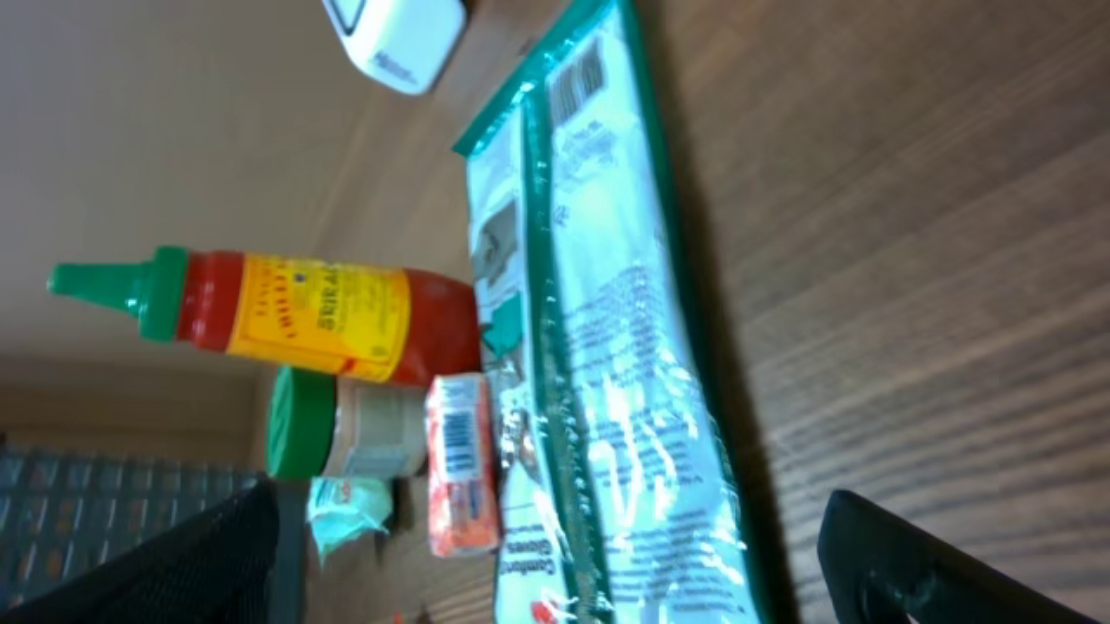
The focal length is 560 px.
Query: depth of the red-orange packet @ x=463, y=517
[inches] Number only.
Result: 8.8
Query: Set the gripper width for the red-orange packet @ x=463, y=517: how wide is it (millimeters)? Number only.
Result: 27
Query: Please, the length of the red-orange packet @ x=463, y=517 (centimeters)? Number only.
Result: 7.2
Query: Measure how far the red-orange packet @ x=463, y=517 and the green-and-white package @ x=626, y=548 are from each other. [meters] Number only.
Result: 0.077
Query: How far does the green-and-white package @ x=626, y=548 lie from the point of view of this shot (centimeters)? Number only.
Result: 17.5
